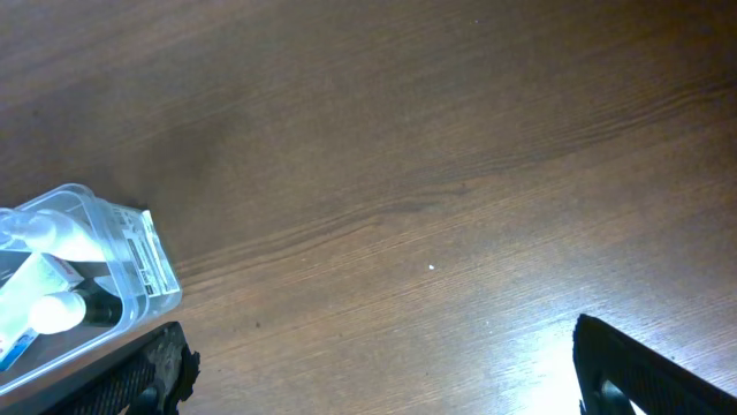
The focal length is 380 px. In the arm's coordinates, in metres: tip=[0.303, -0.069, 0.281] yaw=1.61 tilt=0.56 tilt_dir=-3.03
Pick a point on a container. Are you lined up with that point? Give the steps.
Container: pixel (136, 266)
Going straight down, the gripper lands at: (379, 276)
Gap right in the picture ≈ -0.218 m
Gap up in the picture ≈ 0.010 m
Picture right, in the arm's axes = (cos(yaw), sin(yaw)) = (cos(1.61), sin(1.61)) = (-0.039, 0.999)
Picture up, in the arm's axes = (-sin(yaw), cos(yaw)) = (-0.999, -0.039)
Move = gap right × picture right + gap up × picture up = -0.218 × (-0.039, 0.999) + 0.010 × (-0.999, -0.039) = (-0.001, -0.218) m
Target = tip + move = (0.303, -0.069) + (-0.001, -0.218) = (0.302, -0.287) m
Length of the move = √((-0.001)² + (-0.218)²) = 0.218 m
Lined up (within 0.02 m)? 0.218 ≥ 0.02, so no
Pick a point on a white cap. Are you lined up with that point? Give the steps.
White cap: pixel (58, 311)
Going straight down, the gripper lands at: (379, 276)
Gap right in the picture ≈ -0.245 m
Gap up in the picture ≈ -0.023 m
Picture right, in the arm's axes = (cos(yaw), sin(yaw)) = (cos(1.61), sin(1.61)) = (-0.039, 0.999)
Picture up, in the arm's axes = (-sin(yaw), cos(yaw)) = (-0.999, -0.039)
Move = gap right × picture right + gap up × picture up = -0.245 × (-0.039, 0.999) + (-0.023) × (-0.999, -0.039) = (0.033, -0.244) m
Target = tip + move = (0.303, -0.069) + (0.033, -0.244) = (0.336, -0.313) m
Length of the move = √(0.033² + (-0.244)²) = 0.246 m
Lined up (within 0.02 m)? 0.246 ≥ 0.02, so no
